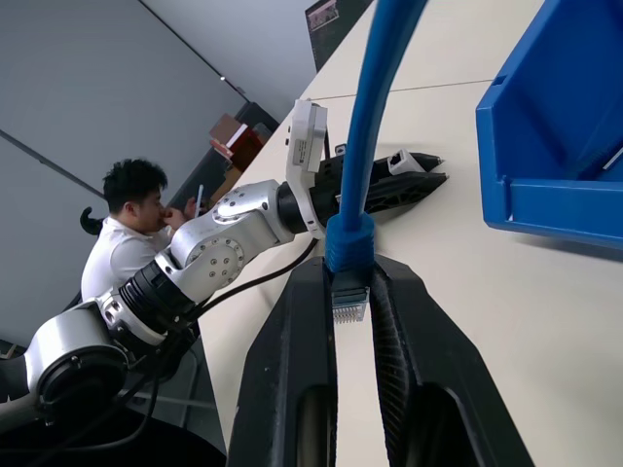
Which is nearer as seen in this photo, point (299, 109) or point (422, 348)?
point (422, 348)

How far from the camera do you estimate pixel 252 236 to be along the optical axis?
332mm

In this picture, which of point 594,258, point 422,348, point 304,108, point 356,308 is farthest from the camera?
point 304,108

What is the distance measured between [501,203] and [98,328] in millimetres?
315

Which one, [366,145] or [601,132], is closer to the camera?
[366,145]

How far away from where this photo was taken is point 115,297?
327mm

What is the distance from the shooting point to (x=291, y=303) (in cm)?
7.4

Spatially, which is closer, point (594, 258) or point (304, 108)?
point (594, 258)

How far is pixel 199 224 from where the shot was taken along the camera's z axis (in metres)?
0.329

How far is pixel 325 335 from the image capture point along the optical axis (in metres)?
0.066

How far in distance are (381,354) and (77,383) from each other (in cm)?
30.5

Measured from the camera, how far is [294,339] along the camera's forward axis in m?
0.066

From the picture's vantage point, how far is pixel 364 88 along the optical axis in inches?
2.52

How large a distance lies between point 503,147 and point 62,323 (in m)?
0.340

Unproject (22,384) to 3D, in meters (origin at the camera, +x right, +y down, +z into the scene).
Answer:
(-0.217, 0.113, 0.288)

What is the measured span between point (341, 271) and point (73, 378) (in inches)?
11.49

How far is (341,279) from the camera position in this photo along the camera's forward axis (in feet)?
0.305

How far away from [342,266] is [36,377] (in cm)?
30.3

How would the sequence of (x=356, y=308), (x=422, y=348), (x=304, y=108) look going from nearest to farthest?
(x=422, y=348), (x=356, y=308), (x=304, y=108)

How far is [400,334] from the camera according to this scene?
0.219 feet

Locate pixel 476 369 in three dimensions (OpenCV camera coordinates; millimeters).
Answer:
(27, 22, 62)

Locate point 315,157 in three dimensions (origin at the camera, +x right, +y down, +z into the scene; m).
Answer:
(0.005, -0.058, 0.281)

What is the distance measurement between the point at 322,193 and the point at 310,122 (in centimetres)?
6.1
